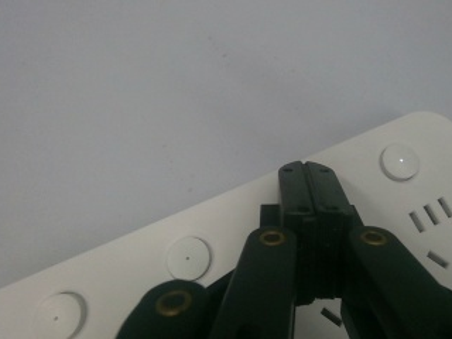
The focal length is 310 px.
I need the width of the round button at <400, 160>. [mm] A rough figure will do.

It measures about 15 mm.

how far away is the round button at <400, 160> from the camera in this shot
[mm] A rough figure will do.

Roughly 115 mm from the viewpoint.

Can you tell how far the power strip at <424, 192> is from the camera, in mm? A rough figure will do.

I'd estimate 113 mm.

